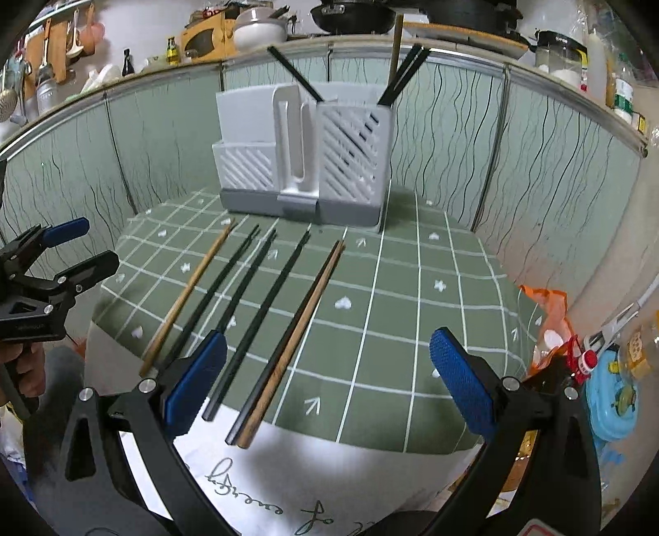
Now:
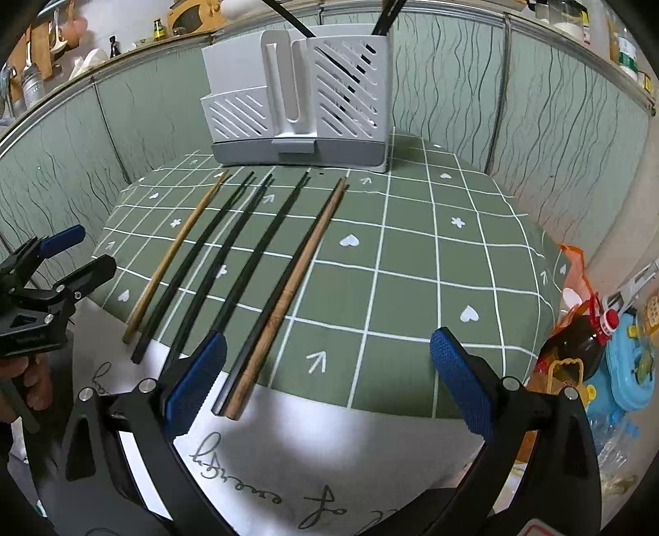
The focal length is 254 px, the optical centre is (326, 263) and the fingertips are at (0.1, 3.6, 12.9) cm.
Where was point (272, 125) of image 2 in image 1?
[278, 181]
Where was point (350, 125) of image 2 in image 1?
[350, 189]
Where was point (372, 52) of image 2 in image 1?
[375, 122]
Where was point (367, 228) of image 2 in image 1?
[359, 292]
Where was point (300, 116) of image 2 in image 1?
[305, 175]
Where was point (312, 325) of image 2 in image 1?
[309, 376]
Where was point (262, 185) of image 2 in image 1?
[267, 240]
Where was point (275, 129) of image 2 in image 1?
[281, 184]
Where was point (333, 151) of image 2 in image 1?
[332, 212]
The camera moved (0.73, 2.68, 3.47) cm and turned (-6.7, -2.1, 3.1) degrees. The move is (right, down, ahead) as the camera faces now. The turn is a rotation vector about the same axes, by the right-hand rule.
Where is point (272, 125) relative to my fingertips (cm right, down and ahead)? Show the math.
Same point in image 1: (278, 181)
Lens distortion: too large to triangulate
Depth ≈ 27.0 cm
Right of the camera ≈ -6.5 cm
Down from the camera ≈ -16.7 cm
Offset = (right, down, depth) - fingertips = (-6.5, -16.7, 27.0) - (0.1, 3.6, 12.9) = (-6.6, -20.3, 14.1) cm
Is that point where the fingertips would close? no
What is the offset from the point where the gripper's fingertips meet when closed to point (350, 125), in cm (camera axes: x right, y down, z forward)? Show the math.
Same point in image 1: (350, 189)
Lens distortion: too large to triangulate
Depth ≈ 24.9 cm
Right of the camera ≈ 2.6 cm
Down from the camera ≈ -15.2 cm
Offset = (right, down, depth) - fingertips = (2.6, -15.2, 24.9) - (0.1, 3.6, 12.9) = (2.5, -18.8, 12.0) cm
Is that point where the fingertips would close? no
